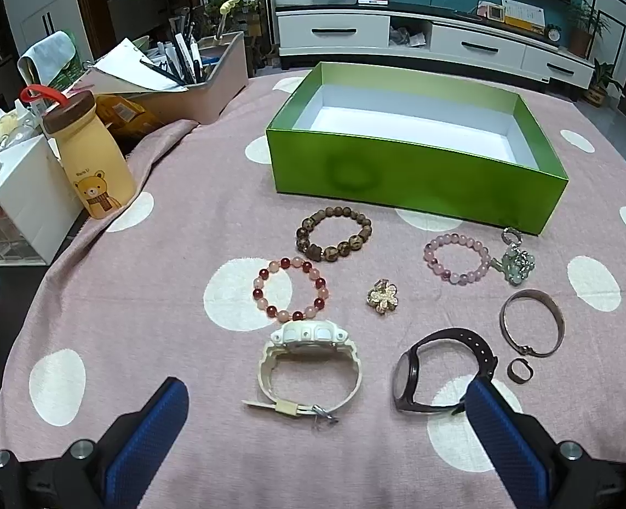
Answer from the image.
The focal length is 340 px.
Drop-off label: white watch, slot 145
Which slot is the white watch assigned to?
Slot 145
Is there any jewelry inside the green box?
No, none is visible.
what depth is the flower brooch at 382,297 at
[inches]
9.3
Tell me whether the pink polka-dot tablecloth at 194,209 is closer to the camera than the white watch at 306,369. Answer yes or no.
No
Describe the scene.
Several beaded bracelets, a white watch, a black wristband and other small accessories are spread out on a cloth-covered table. An open green box sits behind them, with a yellow bottle and a bin of pens to the left. Two blue-padded gripper fingers show at the bottom.
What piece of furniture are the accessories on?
Table
